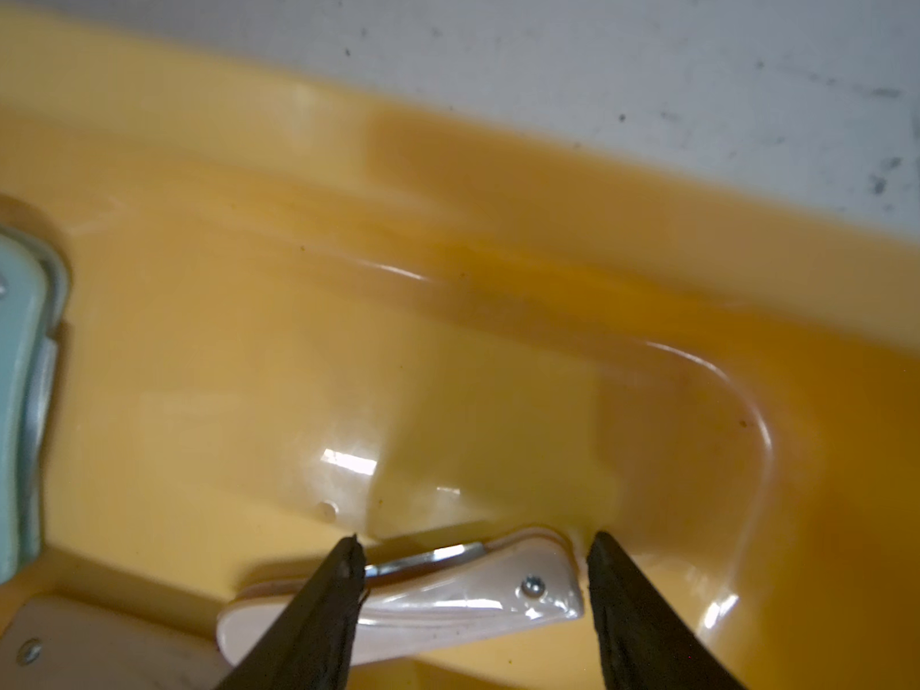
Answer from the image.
Input: To line the hand up with the shallow yellow plastic storage box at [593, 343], how far left or right, and how far up or down?
[1] left by 28 millimeters, down by 47 millimeters
[2] right by 28 millimeters, down by 47 millimeters
[3] right by 28 millimeters, up by 47 millimeters
[4] left by 28 millimeters, up by 47 millimeters
Output: [3]
Input: Compute the depth of the shallow yellow plastic storage box in camera coordinates.
[1] 90 millimeters
[2] 9 millimeters
[3] 19 millimeters
[4] 42 millimeters
Output: [1]
